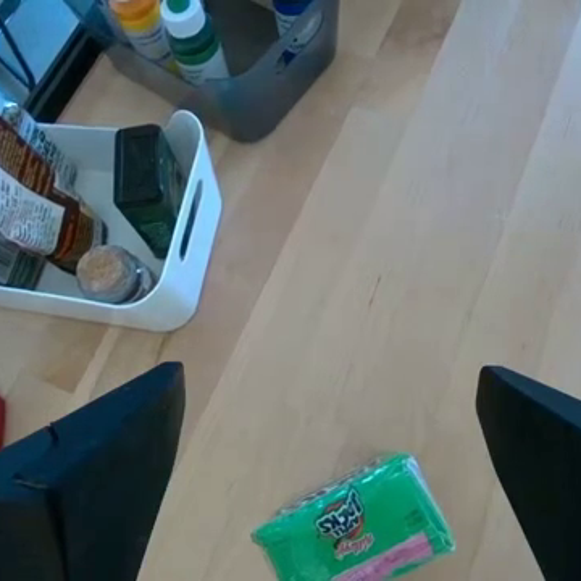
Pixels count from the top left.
**tcp to the green box at [357, 520] along the approach axis, how far
No need to be exact. Tell me briefly.**
65 millimeters in the pointing direction.

**left or right for the green box at [357, 520]
Tell me briefly.**
Right, I think.

